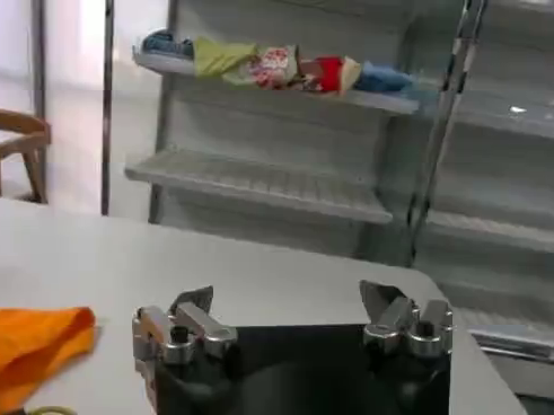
Please estimate how far the point at [169, 261] lies from the point at [509, 96].
Options: 123.2 centimeters | 56.5 centimeters | 268.6 centimeters

123.2 centimeters

Which one is deeper in the image, the point at [188, 64] or the point at [110, 256]?
Options: the point at [110, 256] | the point at [188, 64]

the point at [188, 64]

From this vantage point, how far off is the point at [509, 96]?
Options: 189.5 centimeters | 292.1 centimeters | 122.9 centimeters | 79.8 centimeters

122.9 centimeters

